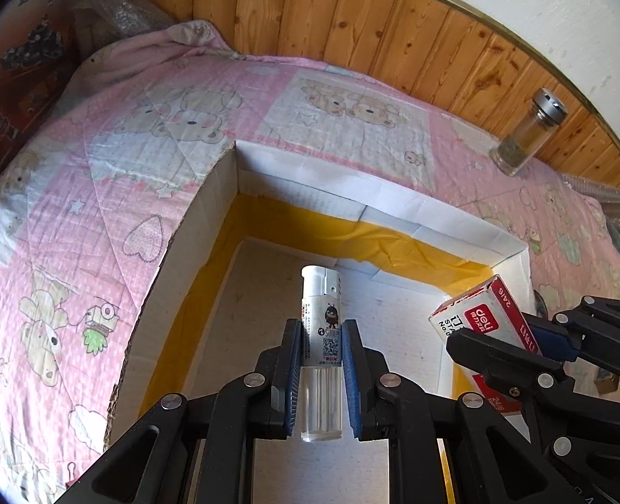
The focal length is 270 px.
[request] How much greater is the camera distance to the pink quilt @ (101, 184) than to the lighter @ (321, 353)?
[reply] The pink quilt @ (101, 184) sits 146 millimeters further back.
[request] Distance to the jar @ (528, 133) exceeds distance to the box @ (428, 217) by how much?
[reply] The jar @ (528, 133) is 168 millimeters farther back.
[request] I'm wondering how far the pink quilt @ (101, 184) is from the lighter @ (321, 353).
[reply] 327 millimeters
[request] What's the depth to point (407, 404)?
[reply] Around 65 millimeters.
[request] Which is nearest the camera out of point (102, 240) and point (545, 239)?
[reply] That would be point (102, 240).
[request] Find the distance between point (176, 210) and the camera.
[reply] It's about 260 millimeters away.
